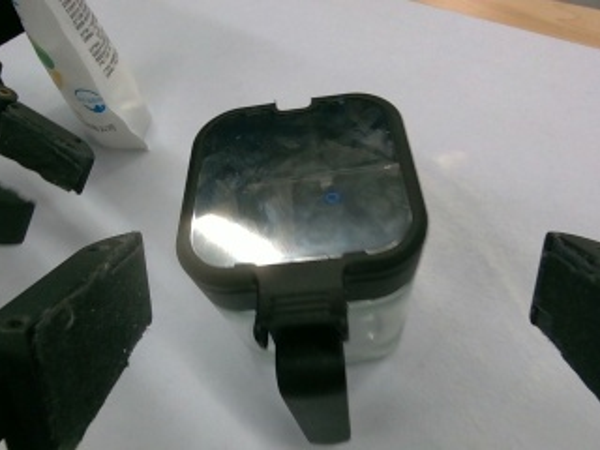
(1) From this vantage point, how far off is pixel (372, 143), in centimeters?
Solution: 13.2 centimeters
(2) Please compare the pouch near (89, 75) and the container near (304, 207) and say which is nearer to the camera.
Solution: the container
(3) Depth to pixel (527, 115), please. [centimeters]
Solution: 24.1 centimeters
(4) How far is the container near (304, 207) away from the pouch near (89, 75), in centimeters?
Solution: 18.0 centimeters
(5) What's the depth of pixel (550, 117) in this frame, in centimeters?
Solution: 23.7 centimeters
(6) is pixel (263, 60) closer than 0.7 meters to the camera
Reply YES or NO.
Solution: YES
